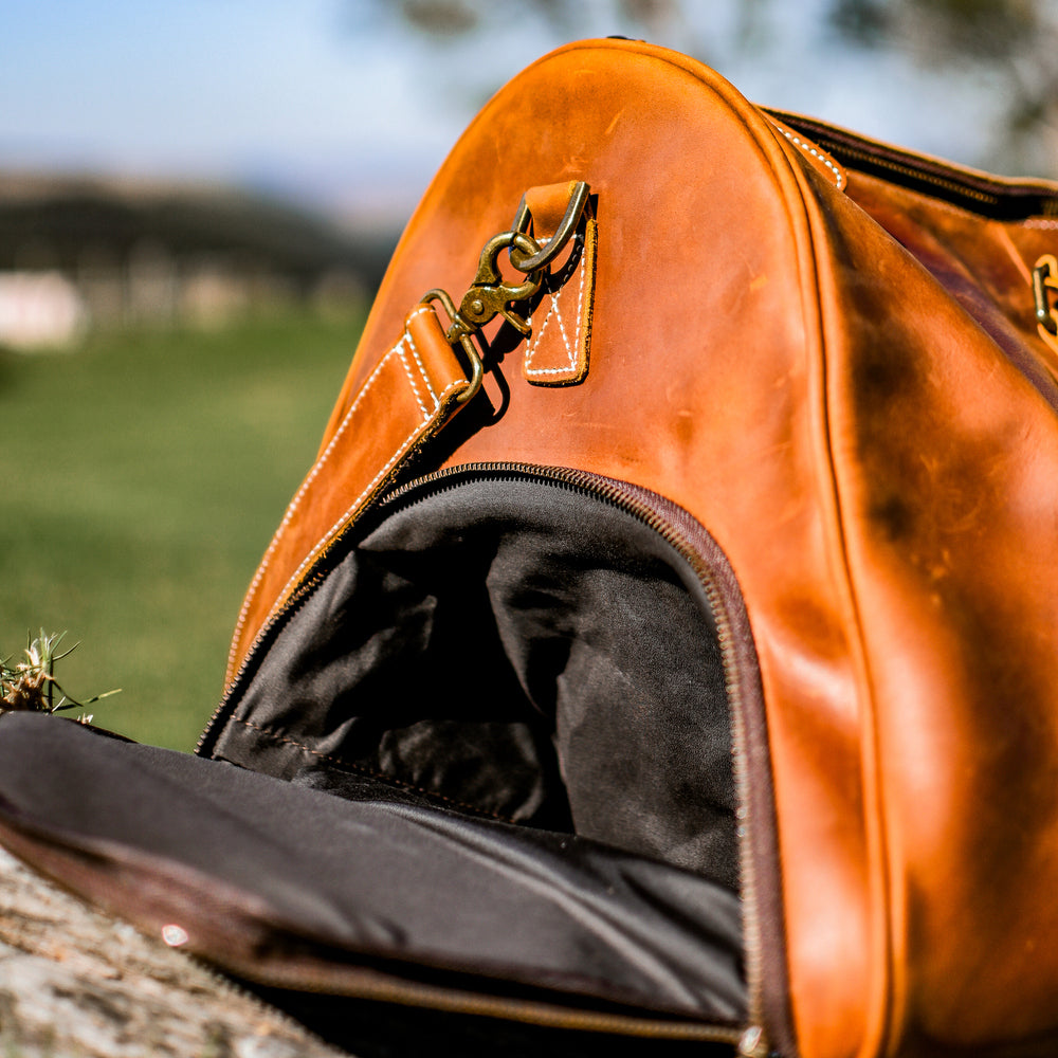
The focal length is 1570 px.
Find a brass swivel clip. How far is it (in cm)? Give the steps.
Pixel: (503, 290)
Edges: (460, 402), (579, 184)
Apparent size = sqrt((579 - 460)^2 + (402 - 184)^2) = 248 px
Physical size: about 7.5 cm
Depth = focal length * physical size / apparent size = 1570 * 7.5 / 248 = 47.5 cm
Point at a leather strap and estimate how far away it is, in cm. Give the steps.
Pixel: (560, 295)
Edges: (560, 384), (562, 183)
Apparent size = sqrt((562 - 560)^2 + (384 - 183)^2) = 201 px
Physical size: about 5.9 cm
Depth = focal length * physical size / apparent size = 1570 * 5.9 / 201 = 46.1 cm
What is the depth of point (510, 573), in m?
0.51
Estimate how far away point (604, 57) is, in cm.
47.6
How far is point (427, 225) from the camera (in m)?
0.53
